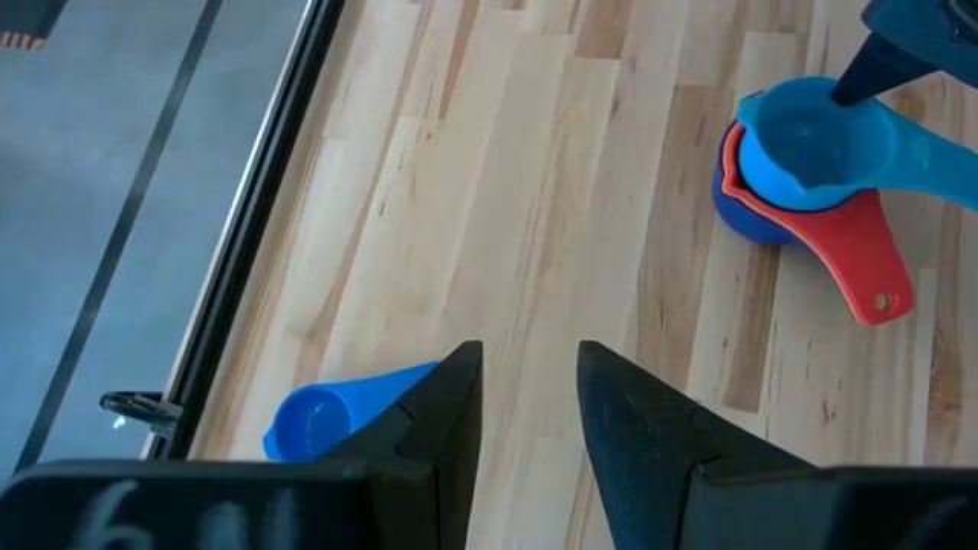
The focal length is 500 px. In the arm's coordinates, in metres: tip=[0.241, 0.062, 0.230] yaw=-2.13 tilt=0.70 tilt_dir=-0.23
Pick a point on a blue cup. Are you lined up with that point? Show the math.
Blue cup: pixel (330, 420)
Where the gripper would land if lowered vertically: (603, 412)
Error right in the picture ≈ -0.196 m
Error up in the picture ≈ -0.004 m
Picture right, in the arm's axes = (cos(yaw), sin(yaw)) = (cos(-2.13), sin(-2.13)) = (-0.531, -0.848)
Picture up, in the arm's axes = (-sin(yaw), cos(yaw)) = (0.848, -0.531)
Move = error right × picture right + error up × picture up = -0.196 × (-0.531, -0.848) + (-0.004) × (0.848, -0.531) = (0.101, 0.168) m
Goal = tip + move = (0.241, 0.062) + (0.101, 0.168) = (0.342, 0.230) m
Distance to move = √(0.101² + 0.168²) = 0.196 m
Lined up (within 0.02 m)? 0.196 ≥ 0.02, so no
